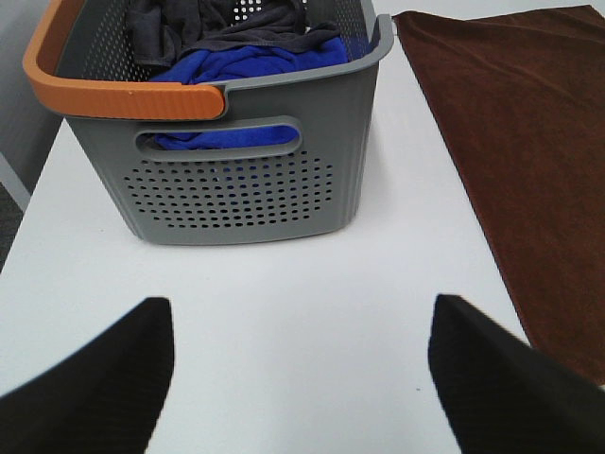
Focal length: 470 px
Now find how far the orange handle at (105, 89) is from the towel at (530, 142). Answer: Best guess: 45.6 centimeters.
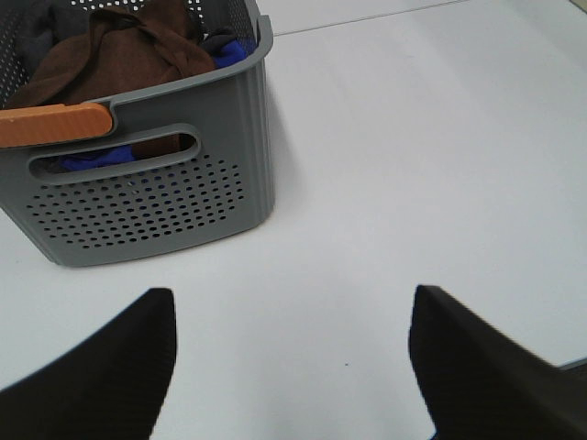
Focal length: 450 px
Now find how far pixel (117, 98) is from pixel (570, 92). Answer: Best guess: 55.7 centimeters.
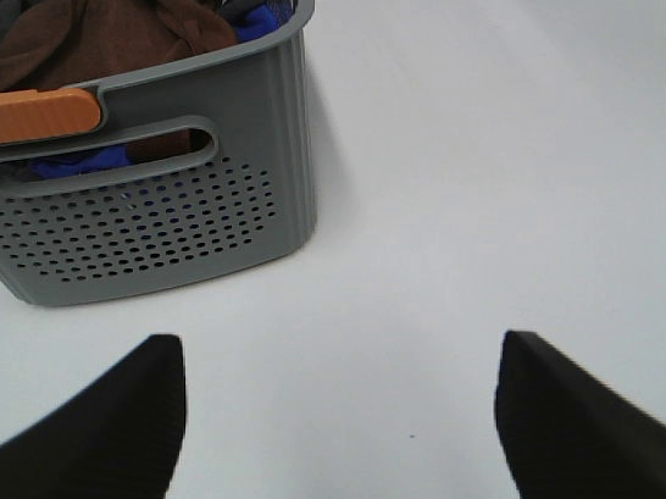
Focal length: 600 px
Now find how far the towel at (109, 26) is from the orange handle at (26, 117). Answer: Best guess: 20.5 centimeters.
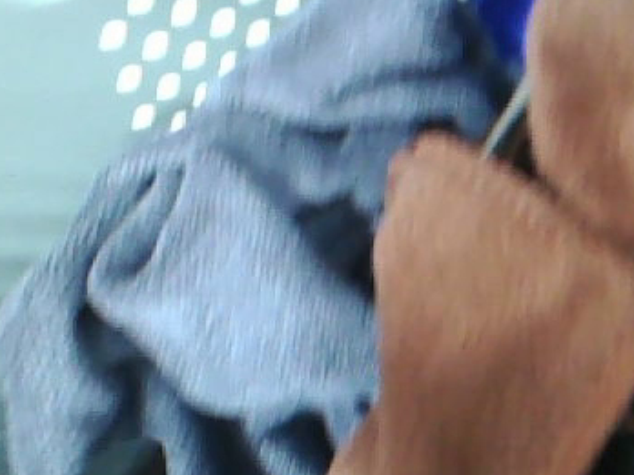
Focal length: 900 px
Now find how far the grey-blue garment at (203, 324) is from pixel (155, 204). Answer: Best guess: 2.9 centimeters.
